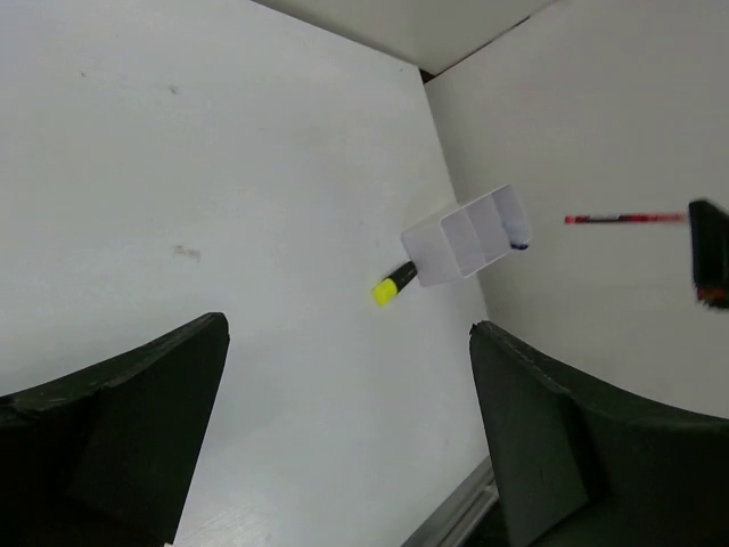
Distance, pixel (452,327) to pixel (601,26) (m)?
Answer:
0.528
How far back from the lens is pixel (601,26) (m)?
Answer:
0.693
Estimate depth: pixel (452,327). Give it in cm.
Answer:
72.8
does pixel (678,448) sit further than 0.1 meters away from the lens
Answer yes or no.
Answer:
No
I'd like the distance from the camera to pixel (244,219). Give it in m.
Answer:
0.472
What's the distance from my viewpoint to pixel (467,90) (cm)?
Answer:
85.6
